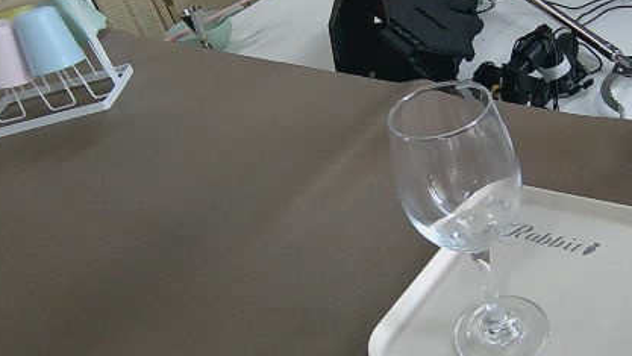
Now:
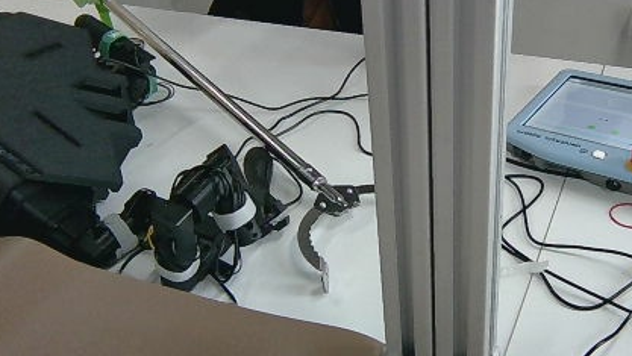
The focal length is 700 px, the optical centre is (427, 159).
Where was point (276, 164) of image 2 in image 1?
[581, 46]
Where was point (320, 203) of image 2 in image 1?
[617, 68]
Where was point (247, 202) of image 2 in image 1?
[565, 60]
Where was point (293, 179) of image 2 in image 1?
[594, 56]
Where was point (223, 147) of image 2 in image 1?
[544, 25]
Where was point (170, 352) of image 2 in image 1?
[525, 135]
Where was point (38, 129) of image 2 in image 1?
[420, 18]
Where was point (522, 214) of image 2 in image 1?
out of view
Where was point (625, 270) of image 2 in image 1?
out of view
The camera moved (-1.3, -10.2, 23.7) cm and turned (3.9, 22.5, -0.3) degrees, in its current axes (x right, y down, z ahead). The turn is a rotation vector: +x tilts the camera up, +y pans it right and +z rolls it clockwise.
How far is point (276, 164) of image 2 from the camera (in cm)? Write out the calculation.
In image 1: (581, 46)
Lens distortion: small
Corrected for the turn = (581, 46) rotated by (-3.9, -22.5, 0.3) degrees = (303, 96)
Disparity in y = 96 - 164 = -68 px
Pixels from centre = 96 - 159 = -63 px
Depth = (focal length * move down - pixels from centre * move ahead) / disparity = (700 * (-10.2) - (-63) * 23.7) / (-68) = (-7140 - (-1493.1)) / (-68) = -5646.9 / (-68) = 83.0 cm
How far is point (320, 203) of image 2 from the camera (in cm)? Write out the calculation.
In image 1: (617, 68)
Lens distortion: small
Corrected for the turn = (617, 68) rotated by (-3.9, -22.5, 0.3) degrees = (337, 119)
Disparity in y = 119 - 203 = -84 px
Pixels from centre = 119 - 159 = -40 px
Depth = (focal length * move down - pixels from centre * move ahead) / disparity = (700 * (-10.2) - (-40) * 23.7) / (-84) = (-7140 - (-948)) / (-84) = -6192 / (-84) = 73.7 cm
